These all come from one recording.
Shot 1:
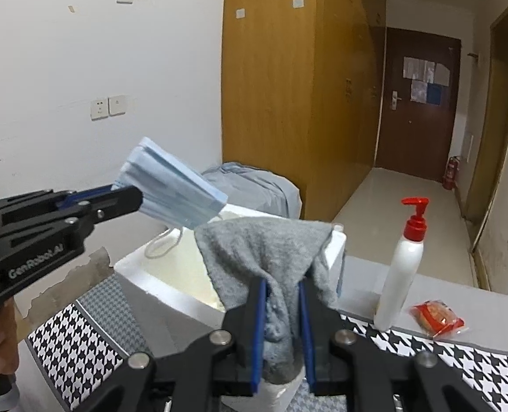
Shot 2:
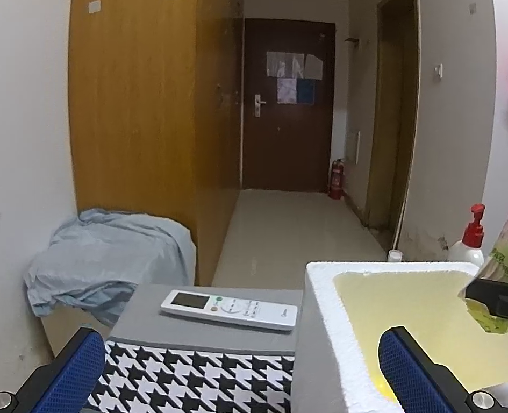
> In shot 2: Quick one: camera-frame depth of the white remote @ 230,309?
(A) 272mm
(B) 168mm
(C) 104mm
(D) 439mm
(D) 439mm
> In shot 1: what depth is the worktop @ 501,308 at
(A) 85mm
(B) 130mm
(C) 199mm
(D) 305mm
(D) 305mm
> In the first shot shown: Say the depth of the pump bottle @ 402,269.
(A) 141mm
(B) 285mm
(B) 285mm
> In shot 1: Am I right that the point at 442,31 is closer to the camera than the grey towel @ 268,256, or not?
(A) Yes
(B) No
(B) No
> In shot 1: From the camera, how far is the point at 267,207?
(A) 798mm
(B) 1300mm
(B) 1300mm
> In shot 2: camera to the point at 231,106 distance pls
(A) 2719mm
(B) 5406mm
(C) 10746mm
(A) 2719mm
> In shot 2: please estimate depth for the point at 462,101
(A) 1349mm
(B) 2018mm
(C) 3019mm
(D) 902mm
(A) 1349mm
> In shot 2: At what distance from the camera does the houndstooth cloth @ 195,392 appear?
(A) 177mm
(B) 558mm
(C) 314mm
(C) 314mm
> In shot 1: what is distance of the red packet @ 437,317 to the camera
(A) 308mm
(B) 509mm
(A) 308mm
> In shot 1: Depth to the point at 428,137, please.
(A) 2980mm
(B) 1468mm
(A) 2980mm
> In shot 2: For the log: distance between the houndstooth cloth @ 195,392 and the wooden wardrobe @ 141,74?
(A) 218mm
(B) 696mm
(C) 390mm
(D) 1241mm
(D) 1241mm
